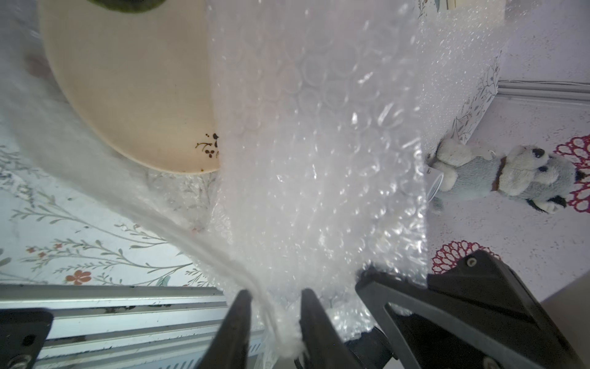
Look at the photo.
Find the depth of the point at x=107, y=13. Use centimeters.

Roughly 12.5 cm.

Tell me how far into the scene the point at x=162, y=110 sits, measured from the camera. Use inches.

Somewhere near 6.2 in.

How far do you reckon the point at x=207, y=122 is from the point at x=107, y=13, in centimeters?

roughly 8.3 cm

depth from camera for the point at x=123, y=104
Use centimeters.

The camera is 14.4 cm from the point at x=123, y=104.

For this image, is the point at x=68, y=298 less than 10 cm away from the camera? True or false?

False

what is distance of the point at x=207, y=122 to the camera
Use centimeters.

It's 17.8 cm away.

